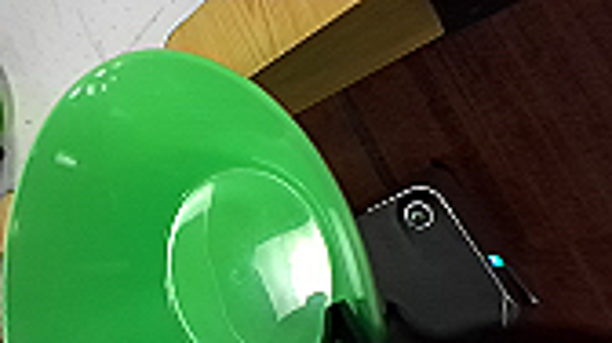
Let me know the depth of the point at (129, 93). (in centimeters)
About 14.4 centimetres.
Let me know the depth of the point at (129, 322). (in centimeters)
About 18.4 centimetres.
Let me know the depth of the point at (249, 275). (in centimeters)
About 17.6 centimetres.
Let me know the depth of the point at (540, 23). (in centimeters)
About 74.0 centimetres.
